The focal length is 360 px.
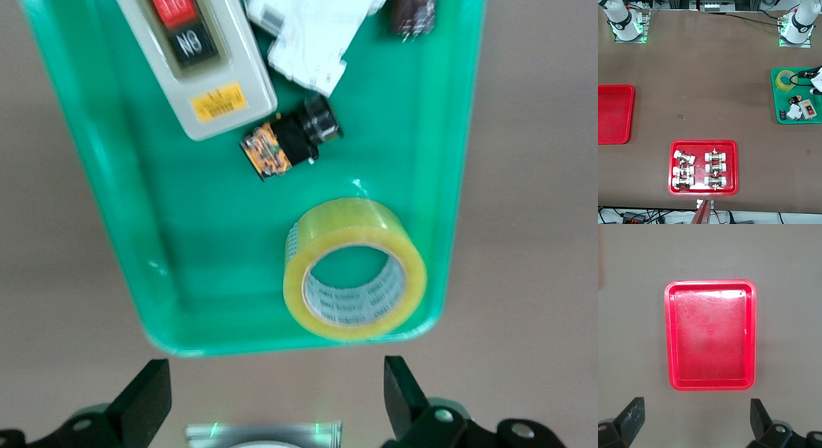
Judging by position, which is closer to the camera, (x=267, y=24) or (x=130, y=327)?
(x=267, y=24)

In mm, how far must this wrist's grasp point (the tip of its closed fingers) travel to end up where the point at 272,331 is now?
182

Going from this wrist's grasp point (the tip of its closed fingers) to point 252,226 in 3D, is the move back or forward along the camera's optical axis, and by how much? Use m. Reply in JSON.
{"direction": "forward", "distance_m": 0.141}

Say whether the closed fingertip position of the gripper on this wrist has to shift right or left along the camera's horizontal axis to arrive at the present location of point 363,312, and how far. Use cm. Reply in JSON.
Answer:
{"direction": "right", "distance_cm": 6.3}

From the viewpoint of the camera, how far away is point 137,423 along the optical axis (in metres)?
0.120

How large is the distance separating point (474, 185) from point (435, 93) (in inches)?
3.40

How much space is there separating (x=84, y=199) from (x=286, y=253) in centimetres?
16.8

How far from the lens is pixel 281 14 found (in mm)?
205

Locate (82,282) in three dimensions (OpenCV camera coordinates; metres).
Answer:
(-0.200, 0.050, 0.328)

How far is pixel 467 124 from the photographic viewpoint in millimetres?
242

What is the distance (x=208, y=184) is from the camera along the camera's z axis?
0.285 meters

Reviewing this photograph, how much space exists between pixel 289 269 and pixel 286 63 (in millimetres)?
137

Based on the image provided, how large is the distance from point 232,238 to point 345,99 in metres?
0.145

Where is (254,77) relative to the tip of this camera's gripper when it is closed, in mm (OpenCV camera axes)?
(-17, -150, 44)

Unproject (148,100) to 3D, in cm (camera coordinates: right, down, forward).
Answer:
(-10.7, -9.0, 25.3)

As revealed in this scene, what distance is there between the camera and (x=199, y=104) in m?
0.211

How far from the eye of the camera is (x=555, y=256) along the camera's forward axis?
0.332 metres

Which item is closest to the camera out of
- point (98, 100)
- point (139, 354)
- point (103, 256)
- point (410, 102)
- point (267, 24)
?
point (267, 24)

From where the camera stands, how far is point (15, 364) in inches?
14.73

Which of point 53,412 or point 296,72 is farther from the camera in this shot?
point 53,412

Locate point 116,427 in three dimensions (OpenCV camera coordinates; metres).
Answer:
(-0.057, 0.061, 0.110)

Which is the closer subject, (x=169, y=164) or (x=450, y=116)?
(x=450, y=116)

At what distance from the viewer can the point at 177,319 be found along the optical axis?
1.115 ft

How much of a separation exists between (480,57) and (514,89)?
0.037 meters

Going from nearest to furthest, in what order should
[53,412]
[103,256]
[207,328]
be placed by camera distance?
[103,256], [207,328], [53,412]

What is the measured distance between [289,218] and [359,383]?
223 millimetres

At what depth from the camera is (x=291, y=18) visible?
8.14 inches
